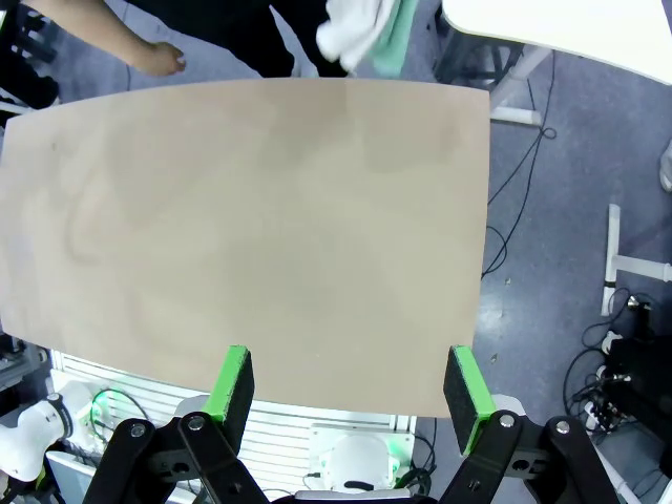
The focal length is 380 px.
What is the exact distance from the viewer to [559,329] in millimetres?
1482

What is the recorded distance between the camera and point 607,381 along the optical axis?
125.3 centimetres

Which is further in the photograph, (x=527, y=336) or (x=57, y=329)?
(x=527, y=336)

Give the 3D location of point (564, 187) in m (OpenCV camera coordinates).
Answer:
(0.978, -0.312, 1.425)

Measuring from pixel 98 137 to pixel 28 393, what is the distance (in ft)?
7.190

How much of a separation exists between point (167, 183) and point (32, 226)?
43.5 centimetres

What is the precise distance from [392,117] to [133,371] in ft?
2.385

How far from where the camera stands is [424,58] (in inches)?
56.25

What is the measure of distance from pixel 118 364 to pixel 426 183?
2.412 feet

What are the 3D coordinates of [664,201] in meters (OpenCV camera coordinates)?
(1.613, -0.290, 1.364)

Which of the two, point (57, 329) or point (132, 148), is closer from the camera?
point (132, 148)

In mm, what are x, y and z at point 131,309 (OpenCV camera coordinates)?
(-425, 102, 703)

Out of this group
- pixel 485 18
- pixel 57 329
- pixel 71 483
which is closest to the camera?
pixel 485 18

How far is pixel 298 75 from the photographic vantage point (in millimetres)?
1485

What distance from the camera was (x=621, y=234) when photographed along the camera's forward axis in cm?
141.0

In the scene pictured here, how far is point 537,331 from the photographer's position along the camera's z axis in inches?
58.81

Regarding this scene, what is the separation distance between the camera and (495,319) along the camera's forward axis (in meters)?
1.510

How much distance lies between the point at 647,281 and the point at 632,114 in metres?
0.813

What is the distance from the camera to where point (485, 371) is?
153.2cm

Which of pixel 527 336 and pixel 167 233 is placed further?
pixel 527 336

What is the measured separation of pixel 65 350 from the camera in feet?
2.415

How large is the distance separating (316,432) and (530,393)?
118.5 centimetres

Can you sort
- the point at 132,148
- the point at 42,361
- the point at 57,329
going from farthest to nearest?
the point at 42,361 > the point at 57,329 > the point at 132,148
